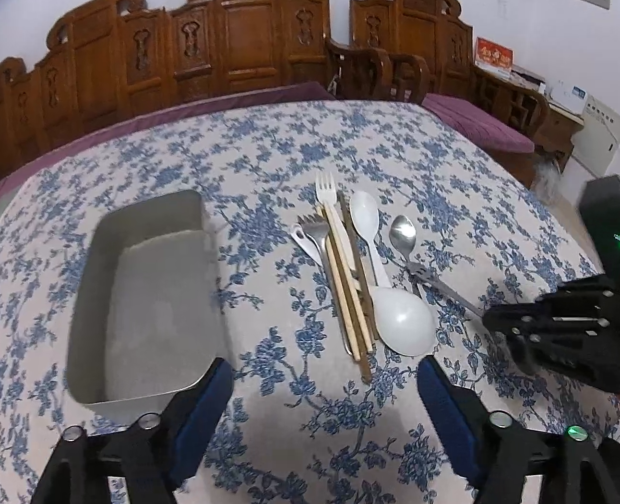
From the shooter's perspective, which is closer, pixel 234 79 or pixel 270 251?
pixel 270 251

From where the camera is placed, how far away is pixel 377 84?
73.7 cm

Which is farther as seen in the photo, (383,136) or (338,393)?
(383,136)

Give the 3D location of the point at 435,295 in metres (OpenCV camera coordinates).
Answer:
(0.120, 0.040, 0.262)

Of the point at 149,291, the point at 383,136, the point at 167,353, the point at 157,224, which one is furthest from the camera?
the point at 383,136

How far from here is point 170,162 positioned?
0.446 meters

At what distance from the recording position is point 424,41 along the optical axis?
113.3 centimetres

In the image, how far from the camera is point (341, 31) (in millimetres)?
1112

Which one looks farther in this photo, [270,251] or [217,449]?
[270,251]

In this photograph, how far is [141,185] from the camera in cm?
40.0

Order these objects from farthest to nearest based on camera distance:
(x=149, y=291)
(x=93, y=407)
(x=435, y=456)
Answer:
1. (x=149, y=291)
2. (x=435, y=456)
3. (x=93, y=407)

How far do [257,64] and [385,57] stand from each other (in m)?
0.629

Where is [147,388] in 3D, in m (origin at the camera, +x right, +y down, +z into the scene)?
(-0.132, 0.104, 0.191)

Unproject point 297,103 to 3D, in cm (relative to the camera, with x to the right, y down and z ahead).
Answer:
(-3.4, -35.5, 64.3)

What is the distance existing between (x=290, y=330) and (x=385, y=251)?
132 mm

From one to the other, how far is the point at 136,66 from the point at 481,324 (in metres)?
1.443

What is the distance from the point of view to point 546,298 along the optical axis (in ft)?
0.578

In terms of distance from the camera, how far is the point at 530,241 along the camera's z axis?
328mm

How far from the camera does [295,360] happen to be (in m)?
0.216

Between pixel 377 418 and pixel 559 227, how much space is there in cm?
44.2

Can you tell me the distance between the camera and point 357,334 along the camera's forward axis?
0.225 metres

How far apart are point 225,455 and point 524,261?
381 millimetres

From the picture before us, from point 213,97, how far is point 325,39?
0.551 meters
